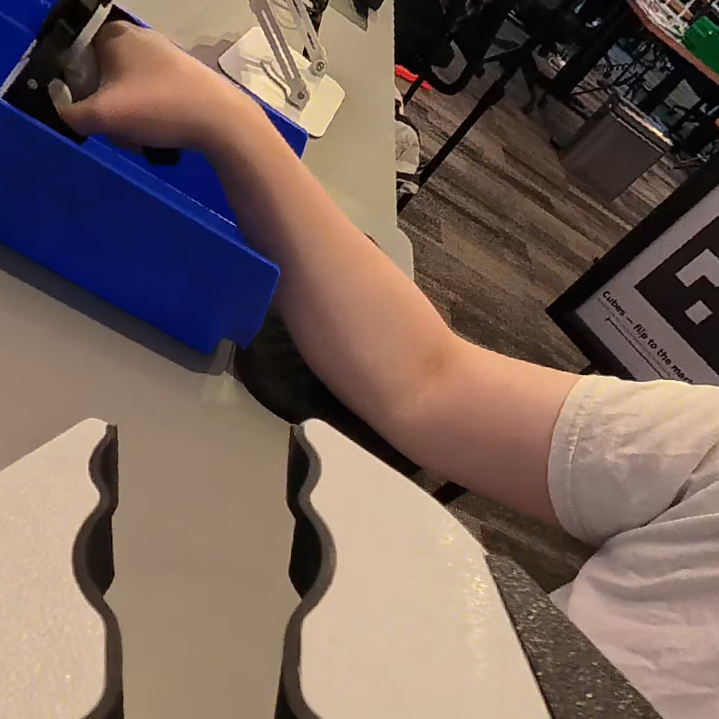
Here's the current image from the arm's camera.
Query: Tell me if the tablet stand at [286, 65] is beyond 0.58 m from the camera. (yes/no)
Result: yes
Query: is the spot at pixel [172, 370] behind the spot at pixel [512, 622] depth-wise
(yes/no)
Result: yes
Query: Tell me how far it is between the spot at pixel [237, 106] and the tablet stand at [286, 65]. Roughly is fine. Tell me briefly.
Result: Around 0.58 m, point to point.
